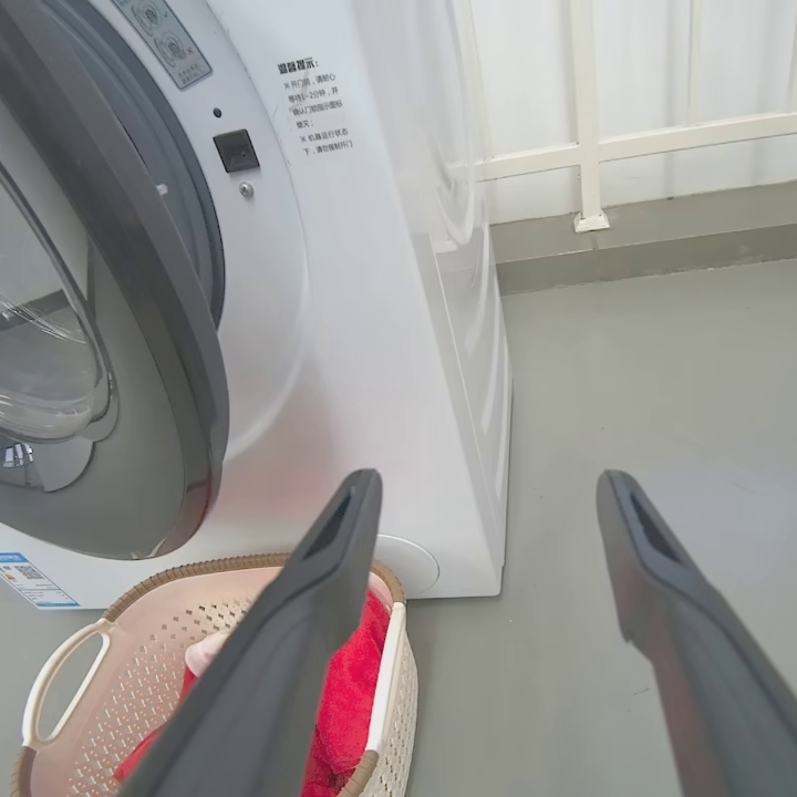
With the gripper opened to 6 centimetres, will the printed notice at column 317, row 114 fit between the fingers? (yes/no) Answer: yes
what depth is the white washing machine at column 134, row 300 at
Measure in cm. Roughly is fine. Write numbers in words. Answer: twenty-three centimetres
